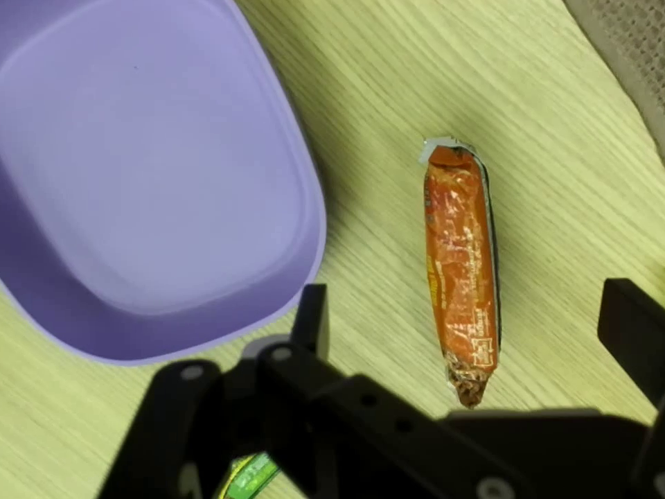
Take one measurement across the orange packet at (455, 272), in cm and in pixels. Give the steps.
Actual size ≈ 3.0 cm
Endpoints: (427, 275), (496, 270)
Size in the image = √((496 - 427)² + (275 - 270)²) = 69 px
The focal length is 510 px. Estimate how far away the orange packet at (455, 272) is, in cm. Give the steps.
Depth = focal length · actual size / size in the image = 510 · 3.0 / 69 = 22.2 cm
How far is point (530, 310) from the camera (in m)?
0.257
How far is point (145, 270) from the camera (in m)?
0.280
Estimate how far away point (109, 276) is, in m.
0.285
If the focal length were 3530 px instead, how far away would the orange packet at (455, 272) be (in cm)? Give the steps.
Depth = focal length · actual size / size in the image = 3530 · 3.0 / 69 = 153.5 cm
